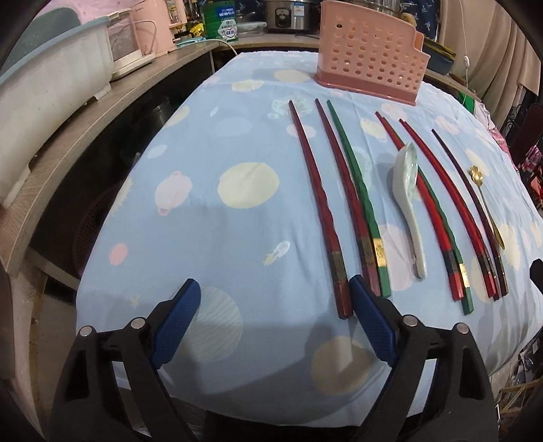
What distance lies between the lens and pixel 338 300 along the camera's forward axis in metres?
0.108

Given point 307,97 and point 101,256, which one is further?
point 307,97

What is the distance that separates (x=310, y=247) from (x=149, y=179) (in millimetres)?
152

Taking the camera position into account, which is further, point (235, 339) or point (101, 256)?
point (101, 256)

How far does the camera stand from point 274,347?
96 mm

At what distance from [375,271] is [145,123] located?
2.020ft

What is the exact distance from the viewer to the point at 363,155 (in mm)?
175

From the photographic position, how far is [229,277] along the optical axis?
4.66 inches

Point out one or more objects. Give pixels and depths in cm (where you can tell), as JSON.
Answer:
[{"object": "pink perforated utensil holder", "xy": [370, 57], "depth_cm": 21.1}, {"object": "wooden shelf", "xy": [85, 136]}, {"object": "gold flower spoon", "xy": [485, 204]}, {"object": "white ceramic spoon", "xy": [409, 200], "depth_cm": 13.7}, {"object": "white tub", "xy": [44, 88]}]

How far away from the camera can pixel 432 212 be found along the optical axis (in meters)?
0.137

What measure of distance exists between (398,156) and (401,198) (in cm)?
3.6

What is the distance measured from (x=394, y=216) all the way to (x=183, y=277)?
15.4cm

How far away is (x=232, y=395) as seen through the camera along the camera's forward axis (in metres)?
0.081

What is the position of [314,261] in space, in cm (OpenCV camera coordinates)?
(2.6, 2.5, 12.2)

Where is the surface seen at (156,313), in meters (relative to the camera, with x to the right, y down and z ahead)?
(-0.051, 0.041, 0.075)

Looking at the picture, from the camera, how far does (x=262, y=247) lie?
12.9 cm

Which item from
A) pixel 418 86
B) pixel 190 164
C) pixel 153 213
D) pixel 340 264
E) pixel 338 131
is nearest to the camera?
pixel 340 264

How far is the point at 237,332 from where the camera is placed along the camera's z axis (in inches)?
3.96
